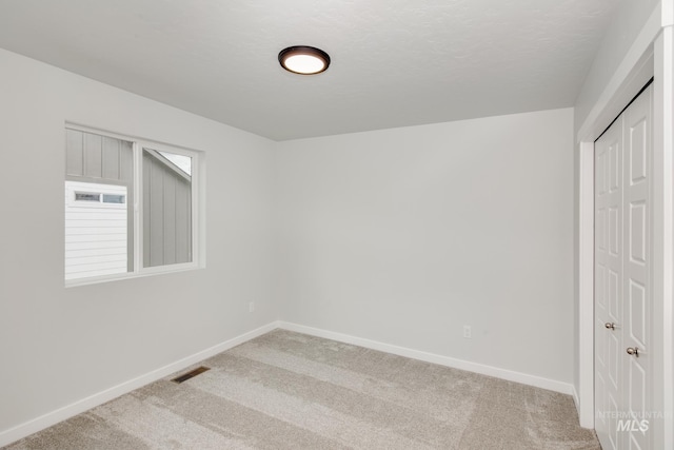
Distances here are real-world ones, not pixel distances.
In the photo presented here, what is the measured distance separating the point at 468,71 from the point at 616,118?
0.90 metres

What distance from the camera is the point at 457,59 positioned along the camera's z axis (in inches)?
82.4

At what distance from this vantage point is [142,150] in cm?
302

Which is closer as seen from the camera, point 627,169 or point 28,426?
point 627,169

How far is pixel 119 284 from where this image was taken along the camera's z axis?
9.00 ft

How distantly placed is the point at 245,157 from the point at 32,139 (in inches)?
79.2

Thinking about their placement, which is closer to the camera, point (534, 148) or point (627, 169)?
point (627, 169)

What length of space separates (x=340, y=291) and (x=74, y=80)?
10.4 feet

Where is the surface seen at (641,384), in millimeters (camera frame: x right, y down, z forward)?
(1357, 708, 1472)

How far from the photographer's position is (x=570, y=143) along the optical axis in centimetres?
285

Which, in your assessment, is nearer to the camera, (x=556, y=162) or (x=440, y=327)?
(x=556, y=162)

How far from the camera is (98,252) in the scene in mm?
2719

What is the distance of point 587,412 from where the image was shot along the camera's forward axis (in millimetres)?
2344

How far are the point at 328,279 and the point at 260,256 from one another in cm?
92

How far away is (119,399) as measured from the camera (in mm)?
2658

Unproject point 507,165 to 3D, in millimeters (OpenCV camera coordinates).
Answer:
(1594, -553, 3100)

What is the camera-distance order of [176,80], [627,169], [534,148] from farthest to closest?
[534,148], [176,80], [627,169]

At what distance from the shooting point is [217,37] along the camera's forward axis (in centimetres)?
188

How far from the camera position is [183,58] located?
7.03ft

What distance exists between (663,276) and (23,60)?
3.50 meters

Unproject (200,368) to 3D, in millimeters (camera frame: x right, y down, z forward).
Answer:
(-1339, 1406, 3246)

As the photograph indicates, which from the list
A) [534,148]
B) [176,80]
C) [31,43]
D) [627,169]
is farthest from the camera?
[534,148]

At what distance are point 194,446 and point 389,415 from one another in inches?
53.9
